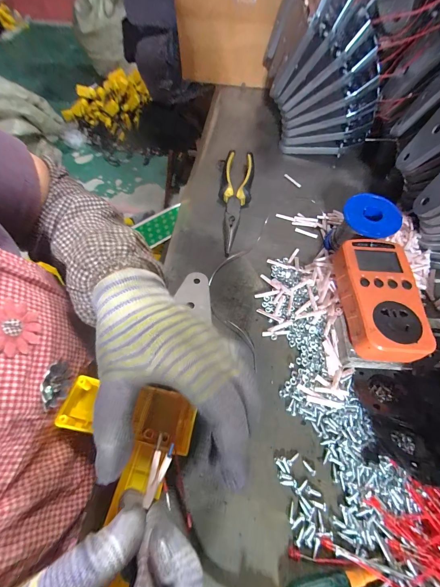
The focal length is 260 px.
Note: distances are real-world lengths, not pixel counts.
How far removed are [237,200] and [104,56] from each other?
2.46m

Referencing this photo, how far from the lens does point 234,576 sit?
198 mm

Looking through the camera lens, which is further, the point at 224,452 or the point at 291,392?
the point at 291,392

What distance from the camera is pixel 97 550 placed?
0.429 feet

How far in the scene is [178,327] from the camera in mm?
165

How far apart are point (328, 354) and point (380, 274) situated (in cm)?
9.4

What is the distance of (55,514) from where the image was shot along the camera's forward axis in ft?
0.68

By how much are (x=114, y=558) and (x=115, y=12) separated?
270.5 cm

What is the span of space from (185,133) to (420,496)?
121.2cm

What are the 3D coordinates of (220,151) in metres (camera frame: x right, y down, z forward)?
(0.001, -0.251, 0.446)

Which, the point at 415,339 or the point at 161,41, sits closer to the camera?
the point at 415,339

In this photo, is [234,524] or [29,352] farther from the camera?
[234,524]

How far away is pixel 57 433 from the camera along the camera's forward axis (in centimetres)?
22.4

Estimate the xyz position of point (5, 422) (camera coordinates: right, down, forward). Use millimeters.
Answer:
(-136, 82, 163)

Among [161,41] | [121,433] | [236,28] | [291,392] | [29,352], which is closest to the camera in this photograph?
[121,433]

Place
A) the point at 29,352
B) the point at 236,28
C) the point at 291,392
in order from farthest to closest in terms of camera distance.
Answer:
the point at 236,28, the point at 291,392, the point at 29,352

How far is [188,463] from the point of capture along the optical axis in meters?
0.23

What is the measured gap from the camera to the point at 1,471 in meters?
0.17

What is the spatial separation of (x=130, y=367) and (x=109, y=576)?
0.10m

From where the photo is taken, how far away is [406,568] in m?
0.19

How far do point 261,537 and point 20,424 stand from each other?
0.667 ft

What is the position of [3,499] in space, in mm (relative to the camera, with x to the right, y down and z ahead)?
(-146, 138, 175)

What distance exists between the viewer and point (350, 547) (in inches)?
8.19
